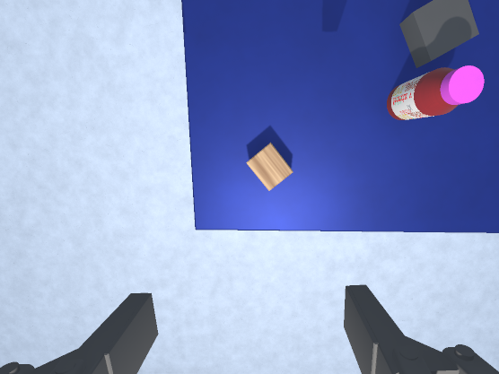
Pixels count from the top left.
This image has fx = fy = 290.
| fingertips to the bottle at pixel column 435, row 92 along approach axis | 18.3 centimeters |
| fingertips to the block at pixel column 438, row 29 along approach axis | 25.4 centimeters |
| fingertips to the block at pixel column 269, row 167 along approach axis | 24.5 centimeters |
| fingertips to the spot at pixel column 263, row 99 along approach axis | 29.1 centimeters |
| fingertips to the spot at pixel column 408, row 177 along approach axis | 28.4 centimeters |
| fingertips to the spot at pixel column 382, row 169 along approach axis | 28.5 centimeters |
